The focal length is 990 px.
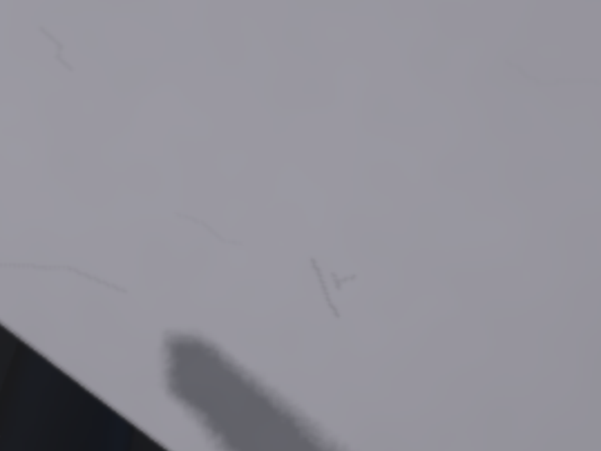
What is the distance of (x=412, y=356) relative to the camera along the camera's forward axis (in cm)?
15.5

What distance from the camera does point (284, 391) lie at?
158 millimetres

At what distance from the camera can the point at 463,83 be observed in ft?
0.44

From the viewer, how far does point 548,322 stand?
15.3 cm

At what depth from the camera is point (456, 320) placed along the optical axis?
15.3 cm

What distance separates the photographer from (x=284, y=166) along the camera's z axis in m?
0.14

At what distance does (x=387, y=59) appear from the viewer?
132 mm

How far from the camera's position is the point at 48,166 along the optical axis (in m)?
0.14

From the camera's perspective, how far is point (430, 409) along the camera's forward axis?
0.16 metres
